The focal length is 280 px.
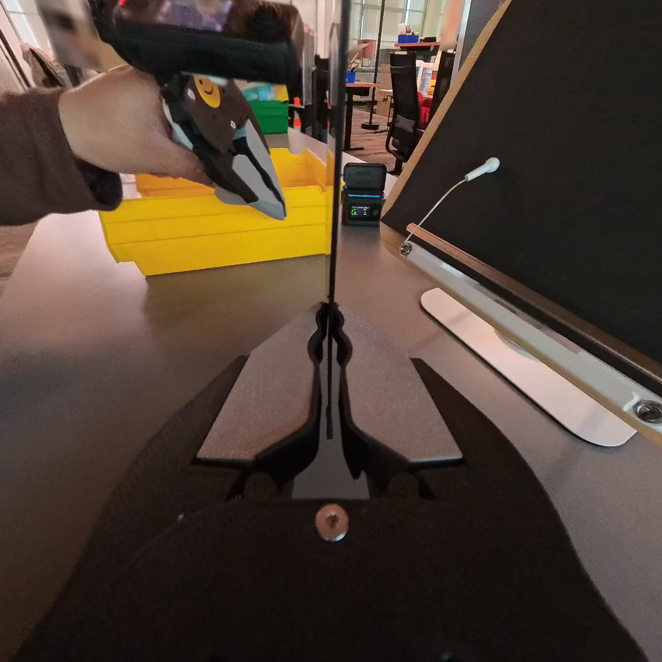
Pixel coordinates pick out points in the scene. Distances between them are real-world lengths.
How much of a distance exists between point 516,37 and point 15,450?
500 millimetres

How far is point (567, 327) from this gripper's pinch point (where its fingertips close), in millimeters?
155

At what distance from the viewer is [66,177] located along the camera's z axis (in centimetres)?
22.8

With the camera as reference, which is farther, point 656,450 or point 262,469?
point 656,450

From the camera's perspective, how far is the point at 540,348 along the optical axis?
0.18 metres

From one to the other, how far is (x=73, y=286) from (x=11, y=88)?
20.720 ft

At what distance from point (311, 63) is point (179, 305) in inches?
71.87

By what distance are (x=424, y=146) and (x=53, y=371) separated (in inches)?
16.28

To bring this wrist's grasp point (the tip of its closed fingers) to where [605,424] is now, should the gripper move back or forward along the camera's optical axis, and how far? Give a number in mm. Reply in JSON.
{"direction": "forward", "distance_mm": 80}

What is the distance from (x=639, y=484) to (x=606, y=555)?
0.223 ft

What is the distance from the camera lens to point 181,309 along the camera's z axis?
328 mm

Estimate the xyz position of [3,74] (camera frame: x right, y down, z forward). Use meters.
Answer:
(-4.471, -3.500, 3.797)

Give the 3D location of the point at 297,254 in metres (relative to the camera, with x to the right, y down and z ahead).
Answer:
(-0.051, -0.115, 0.418)

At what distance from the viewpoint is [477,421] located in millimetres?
73

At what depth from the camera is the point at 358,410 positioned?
76mm

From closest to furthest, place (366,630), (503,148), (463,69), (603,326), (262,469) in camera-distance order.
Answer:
(366,630) → (262,469) → (603,326) → (503,148) → (463,69)

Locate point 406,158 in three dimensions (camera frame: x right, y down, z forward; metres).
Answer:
(0.636, -1.459, 2.344)

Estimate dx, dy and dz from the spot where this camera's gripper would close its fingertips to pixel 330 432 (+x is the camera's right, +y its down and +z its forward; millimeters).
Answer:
(0, 91, 58)

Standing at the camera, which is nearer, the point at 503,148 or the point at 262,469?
the point at 262,469

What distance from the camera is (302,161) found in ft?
1.66

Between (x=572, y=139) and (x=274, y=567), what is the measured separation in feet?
0.93

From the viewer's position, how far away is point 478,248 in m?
0.23

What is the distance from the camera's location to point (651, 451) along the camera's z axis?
8.72 inches

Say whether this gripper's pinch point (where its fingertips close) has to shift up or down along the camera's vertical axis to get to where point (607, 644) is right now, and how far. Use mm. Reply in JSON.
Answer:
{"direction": "down", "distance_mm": 59}

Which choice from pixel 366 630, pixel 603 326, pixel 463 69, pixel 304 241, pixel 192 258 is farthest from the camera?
pixel 304 241

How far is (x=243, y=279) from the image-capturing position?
0.38 meters

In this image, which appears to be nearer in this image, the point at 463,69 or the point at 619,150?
the point at 619,150
